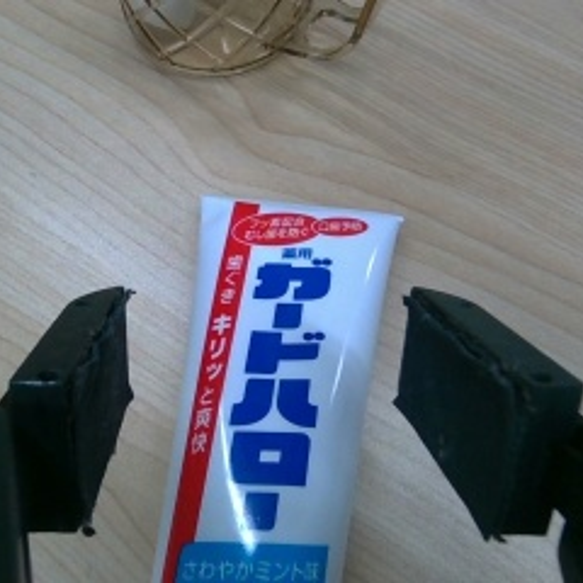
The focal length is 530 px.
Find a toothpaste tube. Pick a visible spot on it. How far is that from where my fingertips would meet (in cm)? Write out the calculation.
Where the fingertips would meet: at (261, 321), depth ≈ 11.2 cm
Toothpaste tube: at (295, 261), depth ≈ 14.5 cm
Ahead = object depth − fingertip depth = 14.5 − 11.2 = 3.3 cm
Right of the fingertips ≈ 1.2 cm
Down from the fingertips ≈ -1.5 cm
Total distance = √(ahead² + right² + down²) = √(3.3² + 1.2² + (-1.5)²) = 3.8 cm
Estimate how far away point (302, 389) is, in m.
0.124
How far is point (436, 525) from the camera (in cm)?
13.7
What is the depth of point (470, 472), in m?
0.078
